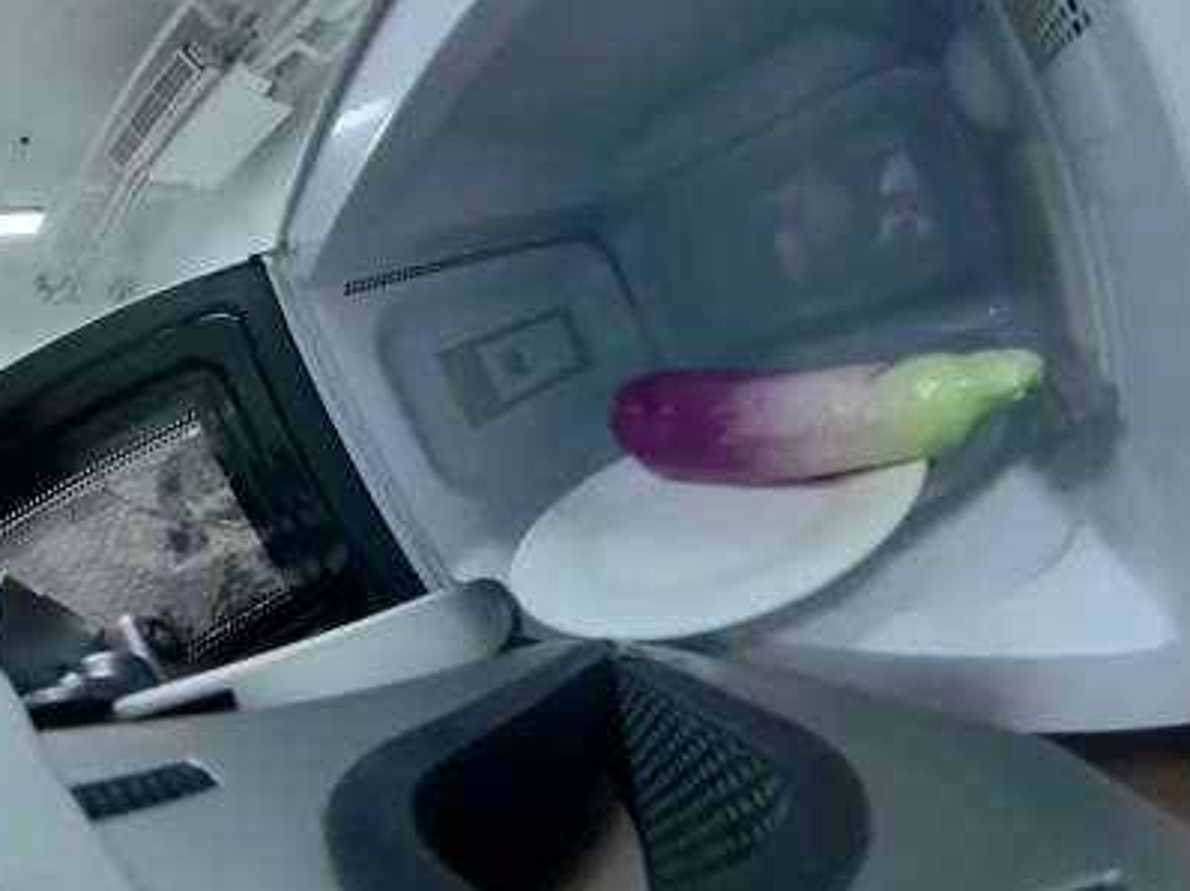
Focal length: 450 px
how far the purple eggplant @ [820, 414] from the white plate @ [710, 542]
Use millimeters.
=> About 57mm, straight-line.
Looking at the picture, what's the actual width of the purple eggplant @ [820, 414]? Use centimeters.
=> Around 3.7cm, I'd say.
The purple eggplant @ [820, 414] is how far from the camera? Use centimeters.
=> 14.2cm, roughly.
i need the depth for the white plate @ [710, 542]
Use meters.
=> I'd estimate 0.147m.
